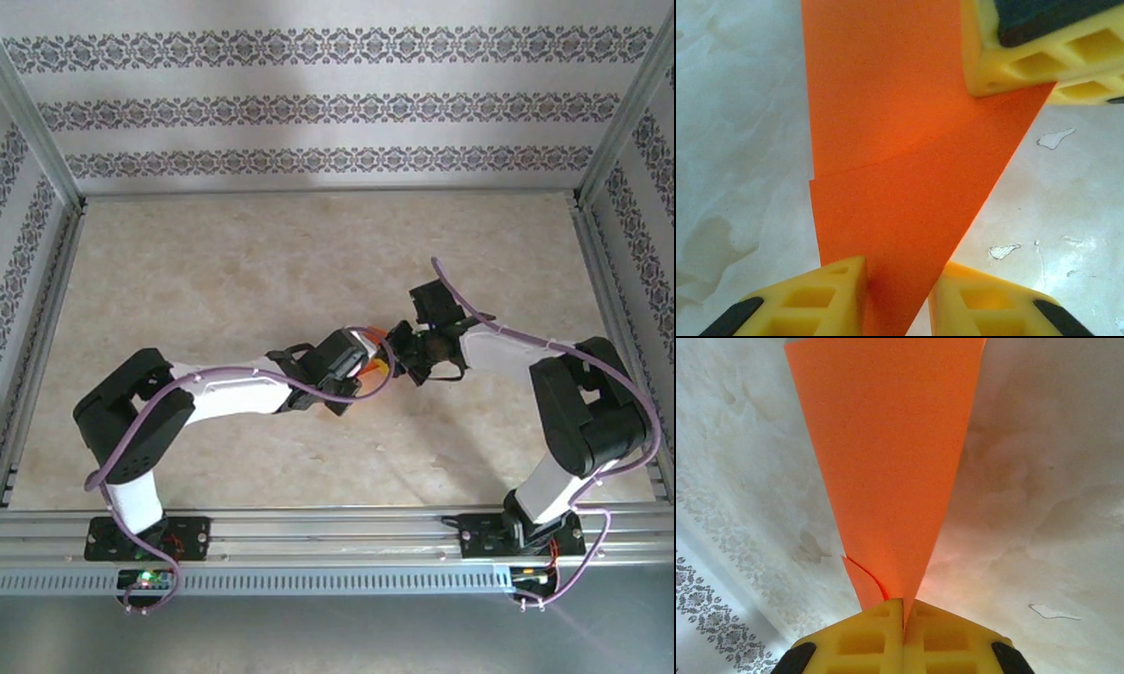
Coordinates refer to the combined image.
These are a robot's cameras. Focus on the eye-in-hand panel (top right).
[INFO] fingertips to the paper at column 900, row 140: 5 cm
